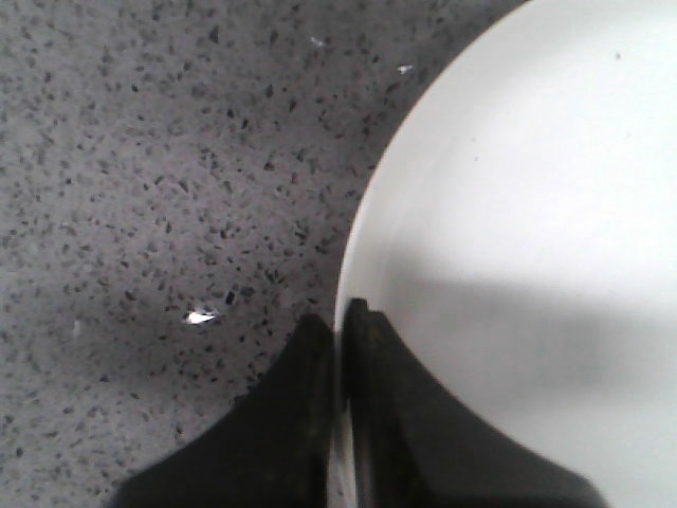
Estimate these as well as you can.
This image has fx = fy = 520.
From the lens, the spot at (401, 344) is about one hundred five millimetres away.
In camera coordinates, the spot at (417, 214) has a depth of one hundred forty-one millimetres.
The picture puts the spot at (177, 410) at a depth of one hundred forty-four millimetres.
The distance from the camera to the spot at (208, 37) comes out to one hundred forty millimetres.
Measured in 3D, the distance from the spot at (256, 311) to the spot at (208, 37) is seventy-five millimetres.
